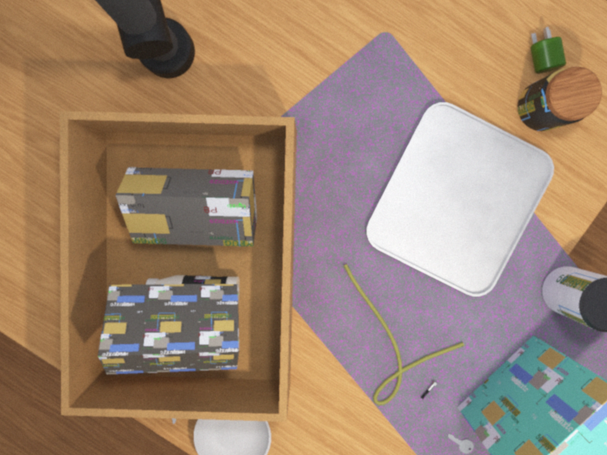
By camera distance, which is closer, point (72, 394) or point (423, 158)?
point (72, 394)

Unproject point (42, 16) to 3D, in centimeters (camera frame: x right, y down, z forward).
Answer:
(-39.4, -31.9, 72.1)

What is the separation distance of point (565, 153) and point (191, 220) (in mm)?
568

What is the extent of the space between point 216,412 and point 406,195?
0.413m

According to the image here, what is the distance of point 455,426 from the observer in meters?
0.751

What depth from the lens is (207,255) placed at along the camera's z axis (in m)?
0.736

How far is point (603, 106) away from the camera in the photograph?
71.8 cm

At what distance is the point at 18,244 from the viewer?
0.743m

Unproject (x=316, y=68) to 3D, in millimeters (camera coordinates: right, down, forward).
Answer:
(20, -241, 720)

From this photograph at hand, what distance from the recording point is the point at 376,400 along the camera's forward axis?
0.744m

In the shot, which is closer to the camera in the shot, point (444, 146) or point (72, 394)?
point (72, 394)

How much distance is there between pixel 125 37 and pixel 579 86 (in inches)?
22.98

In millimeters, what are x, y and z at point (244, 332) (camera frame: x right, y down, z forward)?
(-92, 164, 743)

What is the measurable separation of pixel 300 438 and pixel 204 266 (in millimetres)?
313

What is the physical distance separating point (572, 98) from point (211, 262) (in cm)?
55.7

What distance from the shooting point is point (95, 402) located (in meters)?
0.652

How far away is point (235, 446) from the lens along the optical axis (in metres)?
0.755

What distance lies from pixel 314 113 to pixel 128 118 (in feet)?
0.884

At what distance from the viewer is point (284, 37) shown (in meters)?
0.718

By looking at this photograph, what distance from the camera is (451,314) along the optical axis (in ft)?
2.428
